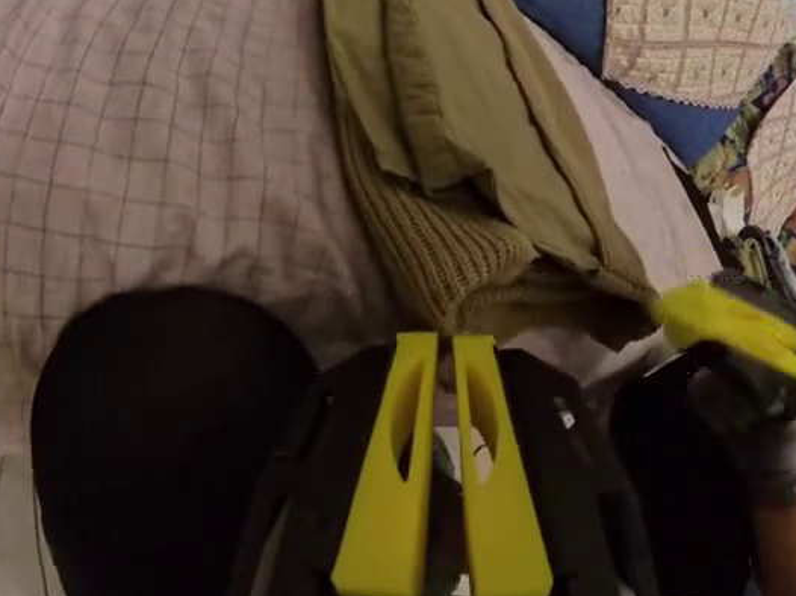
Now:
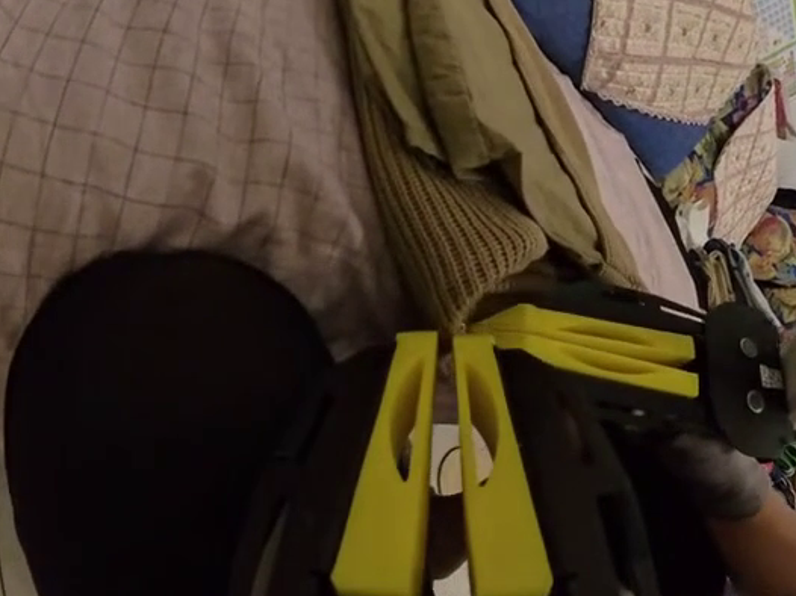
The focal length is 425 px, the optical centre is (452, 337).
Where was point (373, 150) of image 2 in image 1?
[352, 174]
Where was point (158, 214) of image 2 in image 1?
[149, 255]
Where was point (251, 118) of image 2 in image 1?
[230, 157]
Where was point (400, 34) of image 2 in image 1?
[377, 53]
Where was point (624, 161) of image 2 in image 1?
[649, 150]
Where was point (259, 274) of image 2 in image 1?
[246, 303]
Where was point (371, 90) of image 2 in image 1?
[347, 114]
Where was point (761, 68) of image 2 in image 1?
[790, 48]
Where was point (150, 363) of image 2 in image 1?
[147, 391]
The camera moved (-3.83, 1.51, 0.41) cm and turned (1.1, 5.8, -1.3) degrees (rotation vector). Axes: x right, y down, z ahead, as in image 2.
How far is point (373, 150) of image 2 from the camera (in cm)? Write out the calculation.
Same point in image 1: (352, 174)
Lens distortion: too large to triangulate
Depth ≈ 24.2 cm
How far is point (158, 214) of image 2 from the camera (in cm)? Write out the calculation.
Same point in image 1: (149, 255)
Lens distortion: too large to triangulate
Depth ≈ 17.1 cm
